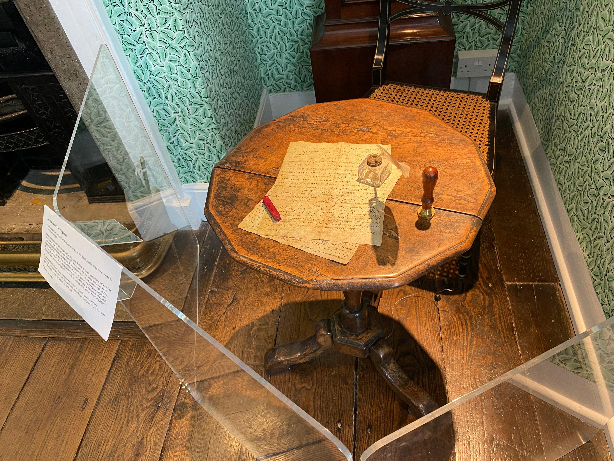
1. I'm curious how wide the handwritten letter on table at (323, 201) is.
Close to 216 mm.
